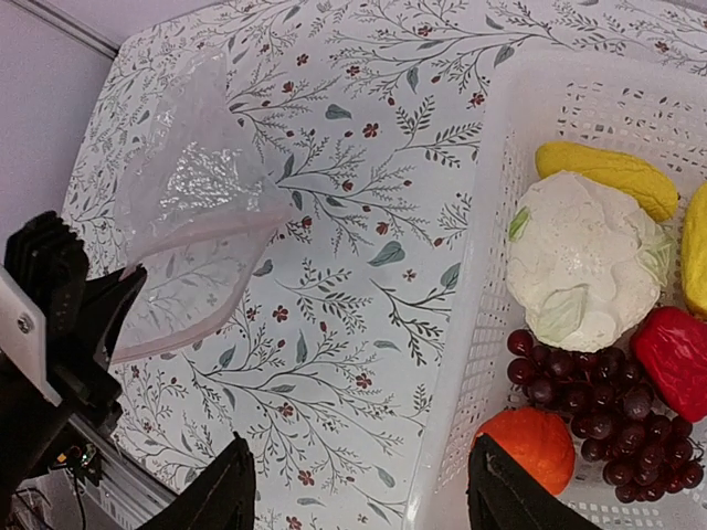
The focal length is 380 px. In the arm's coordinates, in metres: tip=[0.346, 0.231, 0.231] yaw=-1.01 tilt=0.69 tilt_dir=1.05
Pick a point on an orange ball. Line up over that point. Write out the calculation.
Orange ball: pixel (534, 435)
Where the gripper would land: (435, 383)
Offset right in the image ~ 0.061 m
Offset up in the image ~ -0.043 m
Image right, in the arm's axes = (cos(yaw), sin(yaw)) = (cos(-1.01), sin(-1.01)) = (0.532, -0.847)
Image up, in the arm's axes = (-sin(yaw), cos(yaw)) = (0.847, 0.532)
Move = offset right * image right + offset up * image up = 0.061 * (0.532, -0.847) + (-0.043) * (0.847, 0.532) = (-0.004, -0.075) m
Target = tip + move = (0.346, 0.231) + (-0.004, -0.075) = (0.342, 0.156) m
Length of the move = sqrt((-0.004)**2 + (-0.075)**2) = 0.075 m
Lined up before moving (within 0.02 m)? 0.075 >= 0.02, so no
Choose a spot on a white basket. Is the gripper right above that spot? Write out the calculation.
White basket: pixel (642, 109)
Where the gripper would land: (435, 383)
Offset right in the image ~ 0.160 m
Offset up in the image ~ 0.169 m
Image right, in the arm's axes = (cos(yaw), sin(yaw)) = (cos(-1.01), sin(-1.01)) = (0.532, -0.847)
Image up, in the arm's axes = (-sin(yaw), cos(yaw)) = (0.847, 0.532)
Move = offset right * image right + offset up * image up = 0.160 * (0.532, -0.847) + 0.169 * (0.847, 0.532) = (0.228, -0.046) m
Target = tip + move = (0.346, 0.231) + (0.228, -0.046) = (0.574, 0.185) m
Length of the move = sqrt(0.228**2 + (-0.046)**2) = 0.233 m
Lined up (within 0.02 m)? 0.233 >= 0.02, so no
